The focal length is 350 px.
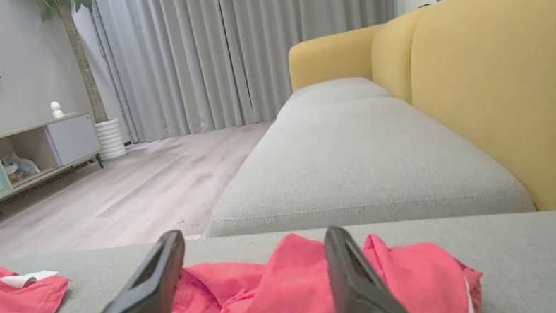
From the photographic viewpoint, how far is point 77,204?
2.036 metres

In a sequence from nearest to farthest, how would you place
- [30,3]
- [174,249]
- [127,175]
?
[174,249] < [127,175] < [30,3]

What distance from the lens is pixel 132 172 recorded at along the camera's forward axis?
261.3 centimetres

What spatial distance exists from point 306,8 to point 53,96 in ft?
7.847

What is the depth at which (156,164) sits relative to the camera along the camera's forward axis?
106.40 inches

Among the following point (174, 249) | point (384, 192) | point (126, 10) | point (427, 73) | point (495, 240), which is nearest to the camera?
point (174, 249)

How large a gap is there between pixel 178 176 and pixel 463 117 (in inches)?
68.55

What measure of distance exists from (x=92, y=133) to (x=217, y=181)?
1.545 m

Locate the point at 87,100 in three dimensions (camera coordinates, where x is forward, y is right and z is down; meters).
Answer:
(3.345, -1.846, -0.541)

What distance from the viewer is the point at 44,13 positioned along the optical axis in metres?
2.997

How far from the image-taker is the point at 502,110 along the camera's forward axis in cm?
70.7

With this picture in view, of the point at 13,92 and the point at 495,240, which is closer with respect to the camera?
the point at 495,240

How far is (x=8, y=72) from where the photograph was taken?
2.548m

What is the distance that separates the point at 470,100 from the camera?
2.867 feet

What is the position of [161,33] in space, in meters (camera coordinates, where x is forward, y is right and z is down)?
(3.668, -1.188, -1.232)

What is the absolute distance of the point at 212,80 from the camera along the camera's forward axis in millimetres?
3742

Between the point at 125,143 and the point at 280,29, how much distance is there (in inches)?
82.97

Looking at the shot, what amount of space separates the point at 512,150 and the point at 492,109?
0.121 m

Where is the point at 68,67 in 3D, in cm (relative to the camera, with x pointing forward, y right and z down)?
(319.3, -192.5, -81.7)

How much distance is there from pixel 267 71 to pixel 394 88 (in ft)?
7.020

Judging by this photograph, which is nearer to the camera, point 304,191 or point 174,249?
point 174,249

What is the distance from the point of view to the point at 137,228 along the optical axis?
59.41 inches

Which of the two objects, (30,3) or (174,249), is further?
(30,3)
